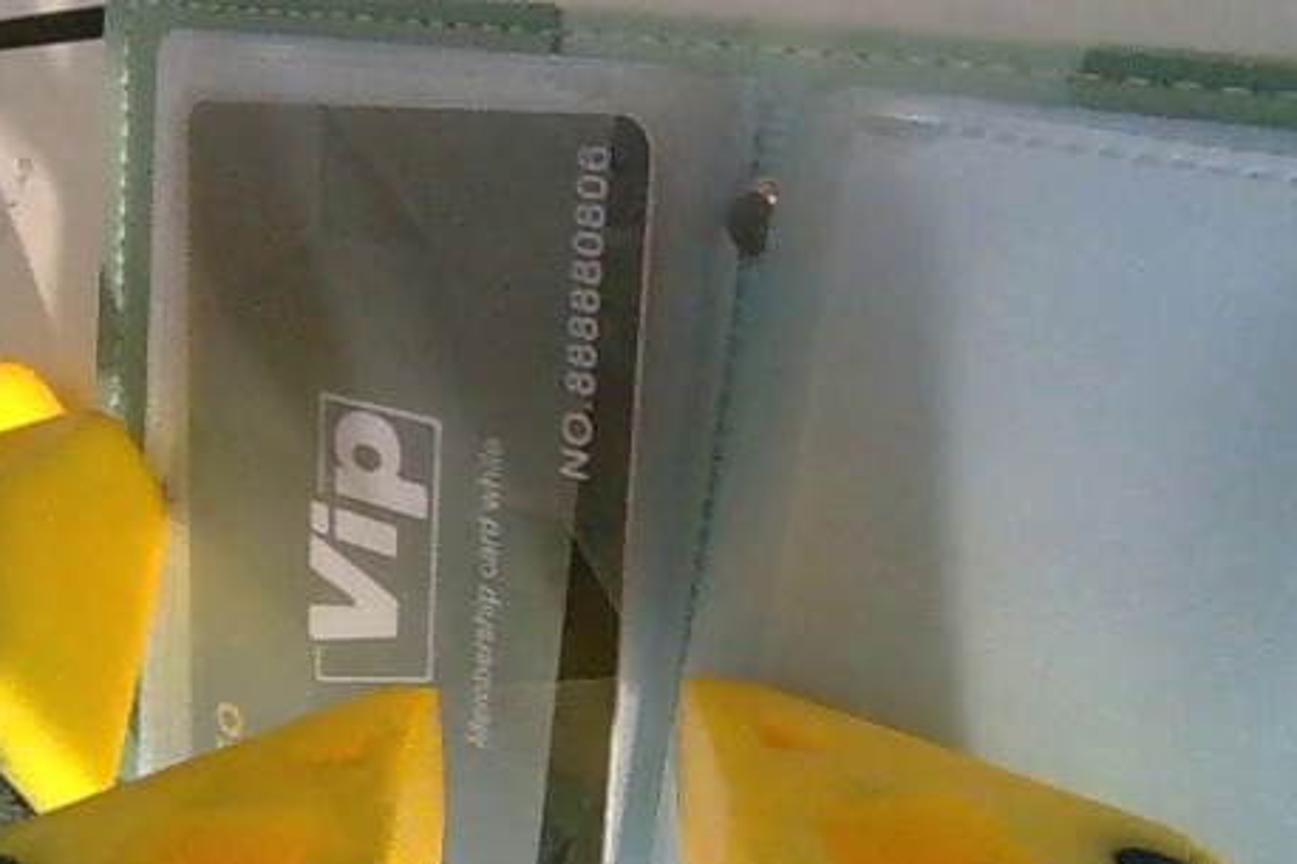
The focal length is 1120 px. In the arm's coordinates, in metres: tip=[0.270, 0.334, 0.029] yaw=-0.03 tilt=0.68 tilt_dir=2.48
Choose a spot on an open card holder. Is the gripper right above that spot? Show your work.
Open card holder: pixel (335, 9)
Going straight down, the gripper lands at: (606, 706)
Offset right in the image ≈ -0.033 m
Offset up in the image ≈ 0.065 m
Image right, in the arm's axes = (cos(yaw), sin(yaw)) = (cos(-0.03), sin(-0.03)) = (1.000, -0.030)
Image up, in the arm's axes = (-sin(yaw), cos(yaw)) = (0.030, 1.000)
Move = offset right * image right + offset up * image up = -0.033 * (1.000, -0.030) + 0.065 * (0.030, 1.000) = (-0.031, 0.066) m
New position = tip + move = (0.270, 0.334) + (-0.031, 0.066) = (0.239, 0.400) m
Length of the move = sqrt((-0.031)^2 + 0.066^2) = 0.073 m
Lined up (within 0.02 m)? 0.073 >= 0.02, so no
